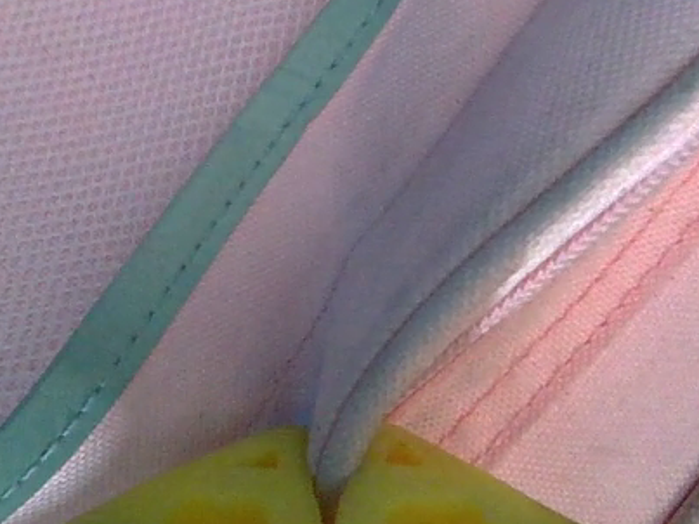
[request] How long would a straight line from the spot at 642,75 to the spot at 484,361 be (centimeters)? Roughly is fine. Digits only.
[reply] 4
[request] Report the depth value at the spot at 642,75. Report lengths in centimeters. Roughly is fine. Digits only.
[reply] 8
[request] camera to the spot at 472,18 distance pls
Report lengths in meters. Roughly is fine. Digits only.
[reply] 0.09
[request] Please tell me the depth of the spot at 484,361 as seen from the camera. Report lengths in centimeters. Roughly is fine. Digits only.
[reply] 10
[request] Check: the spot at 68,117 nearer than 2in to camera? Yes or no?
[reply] No.
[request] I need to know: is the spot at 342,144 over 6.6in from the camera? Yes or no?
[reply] No.
